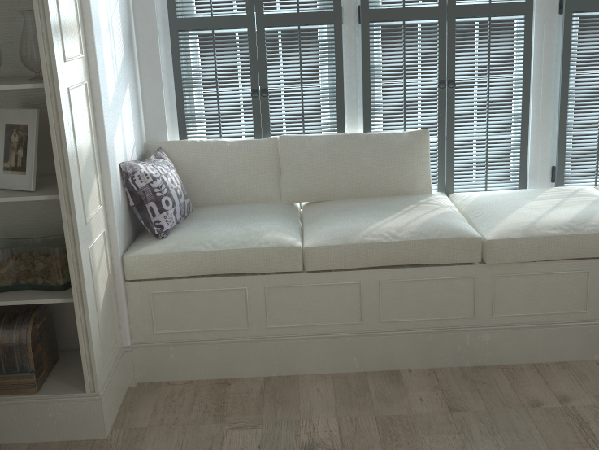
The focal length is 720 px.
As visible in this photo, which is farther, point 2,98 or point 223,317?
point 223,317

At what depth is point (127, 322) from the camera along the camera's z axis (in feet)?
10.4

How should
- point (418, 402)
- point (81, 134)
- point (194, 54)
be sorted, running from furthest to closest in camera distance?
point (194, 54) > point (418, 402) > point (81, 134)

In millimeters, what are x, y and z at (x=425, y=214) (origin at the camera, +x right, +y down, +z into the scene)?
(583, -50, 3336)

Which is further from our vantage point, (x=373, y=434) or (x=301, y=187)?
(x=301, y=187)

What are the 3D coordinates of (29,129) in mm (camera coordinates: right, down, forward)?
(-1014, -358, 2698)

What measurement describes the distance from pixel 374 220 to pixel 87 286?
130 cm

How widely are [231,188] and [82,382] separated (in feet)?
3.99

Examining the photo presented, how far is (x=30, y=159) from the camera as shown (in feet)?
8.86

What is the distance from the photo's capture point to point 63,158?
8.40 ft

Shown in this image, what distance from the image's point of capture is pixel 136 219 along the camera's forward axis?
345 cm

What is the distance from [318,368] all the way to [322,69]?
147 cm

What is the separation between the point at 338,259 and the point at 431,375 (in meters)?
0.67

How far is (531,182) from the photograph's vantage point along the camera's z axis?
12.7 feet

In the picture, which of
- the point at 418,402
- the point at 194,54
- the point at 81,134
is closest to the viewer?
the point at 81,134

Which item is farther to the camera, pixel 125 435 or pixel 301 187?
pixel 301 187

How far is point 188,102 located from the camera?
367cm

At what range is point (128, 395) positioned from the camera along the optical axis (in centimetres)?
320

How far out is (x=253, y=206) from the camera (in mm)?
3599

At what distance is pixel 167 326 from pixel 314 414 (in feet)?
2.51

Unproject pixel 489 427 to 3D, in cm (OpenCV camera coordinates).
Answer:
(74, 78, 283)

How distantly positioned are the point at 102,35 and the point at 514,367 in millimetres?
2299

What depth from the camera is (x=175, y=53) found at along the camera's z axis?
359 cm
